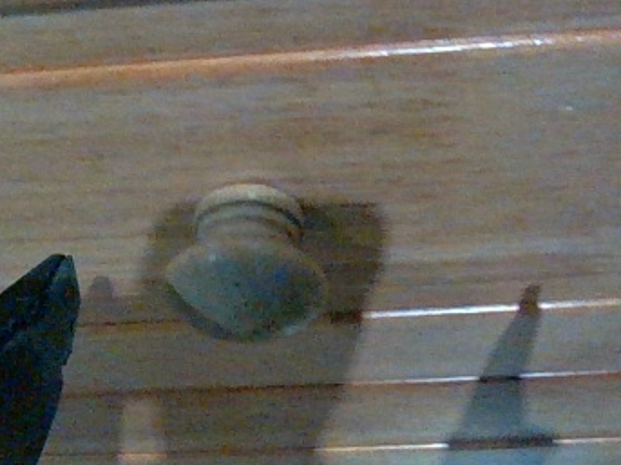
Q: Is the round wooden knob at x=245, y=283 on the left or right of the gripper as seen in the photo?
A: Left, no doubt.
